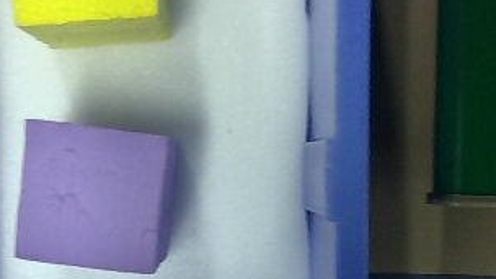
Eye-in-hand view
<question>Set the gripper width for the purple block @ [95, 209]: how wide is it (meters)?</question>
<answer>0.063</answer>
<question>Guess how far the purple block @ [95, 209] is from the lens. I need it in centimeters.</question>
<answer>31.6</answer>
